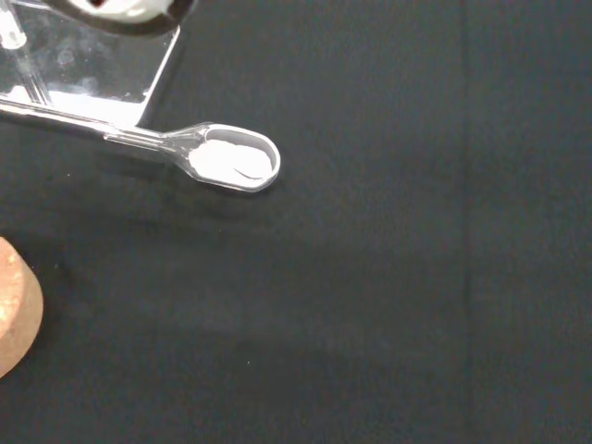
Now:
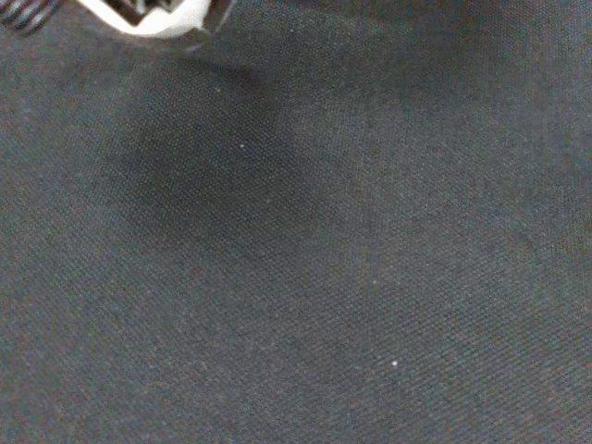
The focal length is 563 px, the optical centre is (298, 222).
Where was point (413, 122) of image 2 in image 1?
[266, 268]
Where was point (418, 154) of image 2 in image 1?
[267, 281]
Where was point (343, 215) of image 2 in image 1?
[236, 306]
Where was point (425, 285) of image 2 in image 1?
[264, 334]
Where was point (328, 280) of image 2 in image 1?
[228, 332]
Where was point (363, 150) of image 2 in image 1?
[246, 280]
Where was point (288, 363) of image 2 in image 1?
[212, 362]
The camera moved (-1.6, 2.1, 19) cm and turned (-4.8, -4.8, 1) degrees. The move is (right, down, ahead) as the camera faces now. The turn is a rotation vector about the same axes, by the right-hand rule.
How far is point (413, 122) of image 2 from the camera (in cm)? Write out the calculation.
Same point in image 1: (266, 268)
Lens distortion: small
With the camera's turn undone = (266, 268) rotated by (4.8, 4.8, -1) degrees = (314, 221)
Disparity in x = 314 − 413 = -99 px
Pixels from centre = 314 − 298 = 16 px
Depth = (focal length × move right − pixels from centre × move ahead) ÷ disparity = (563 × (-1.6) − 16 × 19) ÷ (-99) = (-900.8 − 304) ÷ (-99) = -1204.8 ÷ (-99) = 12.2 cm
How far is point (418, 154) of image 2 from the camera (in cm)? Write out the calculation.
Same point in image 1: (267, 281)
Lens distortion: small
With the camera's turn undone = (267, 281) rotated by (4.8, 4.8, -1) degrees = (315, 234)
Disparity in x = 315 − 418 = -103 px
Pixels from centre = 315 − 298 = 17 px
Depth = (focal length × move right − pixels from centre × move ahead) ÷ disparity = (563 × (-1.6) − 17 × 19) ÷ (-103) = (-900.8 − 323) ÷ (-103) = -1223.8 ÷ (-103) = 11.9 cm
